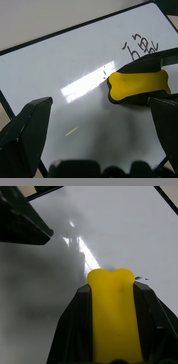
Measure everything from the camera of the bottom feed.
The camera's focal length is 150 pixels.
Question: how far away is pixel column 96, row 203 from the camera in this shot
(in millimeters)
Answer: 133 millimeters from the camera.

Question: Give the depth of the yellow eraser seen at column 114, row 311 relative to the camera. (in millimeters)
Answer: 83 millimeters from the camera.

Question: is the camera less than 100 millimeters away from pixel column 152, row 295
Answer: yep

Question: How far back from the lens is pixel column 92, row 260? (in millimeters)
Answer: 123 millimeters, roughly.

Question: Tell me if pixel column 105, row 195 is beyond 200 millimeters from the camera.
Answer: nope

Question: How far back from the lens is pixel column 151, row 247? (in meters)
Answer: I'd estimate 0.124 meters.

